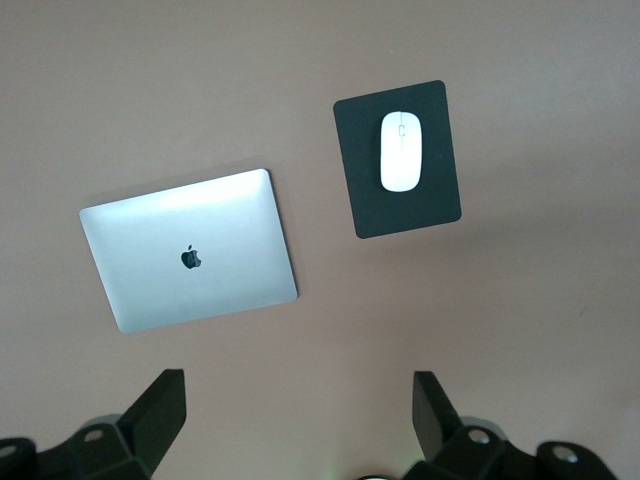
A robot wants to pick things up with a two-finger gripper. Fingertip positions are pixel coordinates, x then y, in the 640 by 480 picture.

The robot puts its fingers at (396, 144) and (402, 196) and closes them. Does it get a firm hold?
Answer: No

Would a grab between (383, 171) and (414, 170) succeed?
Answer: No

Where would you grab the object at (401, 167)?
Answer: [[373, 152], [425, 151]]

